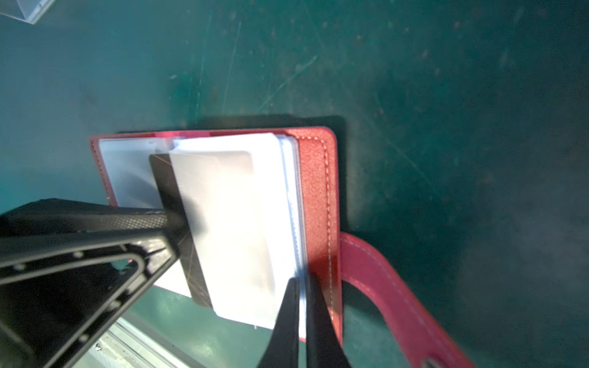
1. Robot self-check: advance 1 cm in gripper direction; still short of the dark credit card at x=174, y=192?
yes
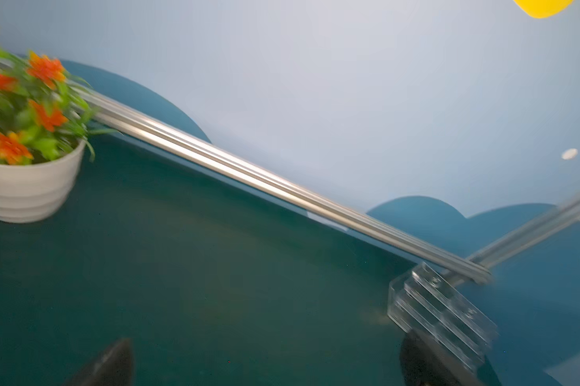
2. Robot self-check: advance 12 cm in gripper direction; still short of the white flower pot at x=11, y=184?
yes
